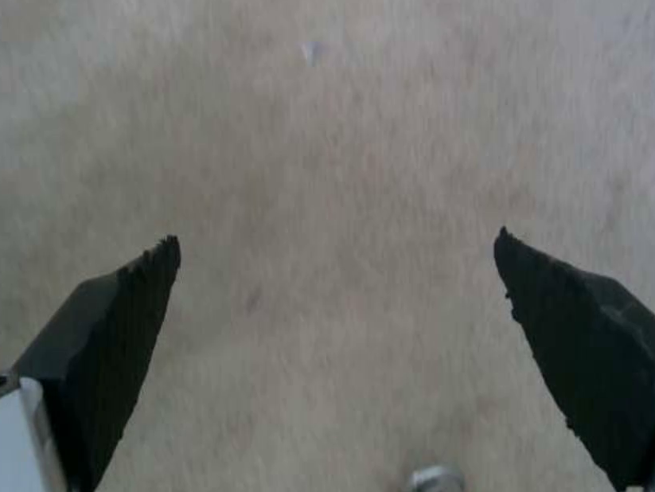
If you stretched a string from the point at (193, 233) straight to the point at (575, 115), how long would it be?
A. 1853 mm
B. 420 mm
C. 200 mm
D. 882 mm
B. 420 mm
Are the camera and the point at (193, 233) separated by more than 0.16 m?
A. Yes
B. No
A. Yes
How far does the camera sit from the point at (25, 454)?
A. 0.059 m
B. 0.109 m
A. 0.059 m
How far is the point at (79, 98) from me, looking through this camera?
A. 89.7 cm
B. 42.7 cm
B. 42.7 cm
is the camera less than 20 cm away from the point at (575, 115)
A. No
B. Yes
A. No
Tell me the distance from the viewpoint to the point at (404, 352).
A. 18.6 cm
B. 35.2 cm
B. 35.2 cm
